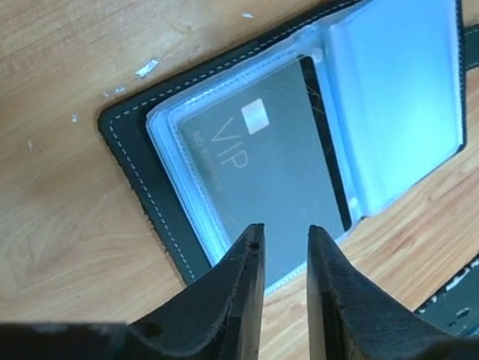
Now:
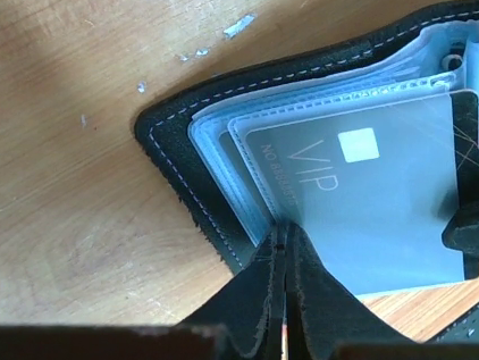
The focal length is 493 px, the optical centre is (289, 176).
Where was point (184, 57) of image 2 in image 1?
[106, 93]
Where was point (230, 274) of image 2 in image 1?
[175, 273]
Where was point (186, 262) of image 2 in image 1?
[128, 264]
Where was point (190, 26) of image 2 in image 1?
[108, 70]
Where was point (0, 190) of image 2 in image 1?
out of view
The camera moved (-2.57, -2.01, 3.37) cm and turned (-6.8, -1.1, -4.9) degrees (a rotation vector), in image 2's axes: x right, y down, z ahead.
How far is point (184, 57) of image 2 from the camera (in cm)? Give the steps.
Match in image 1: (106, 93)
Lens distortion: small
With the camera's turn undone = (106, 93) rotated by (6.8, 1.1, 4.9) degrees = (122, 17)
Shift in x = 122 − 184 = -62 px
Pixels from centre = 122 − 289 = -167 px
Depth = (focal length × move right − pixels from centre × move ahead) / shift = (493 × (-2.57) − (-167) × 3.37) / (-62) = (-1267.01 − (-562.79)) / (-62) = -704.22 / (-62) = 11.4 cm
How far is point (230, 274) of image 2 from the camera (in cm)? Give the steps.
Match in image 1: (175, 273)
Lens distortion: small
With the camera's turn undone = (175, 273) rotated by (6.8, 1.1, 4.9) degrees = (181, 204)
Shift in y = 204 − 274 = -70 px
Pixels from centre = 204 − 176 = 28 px
Depth = (focal length × move down − pixels from centre × move ahead) / shift = (493 × (-2.01) − 28 × 3.37) / (-70) = (-990.93 − 94.36) / (-70) = -1085.29 / (-70) = 15.5 cm
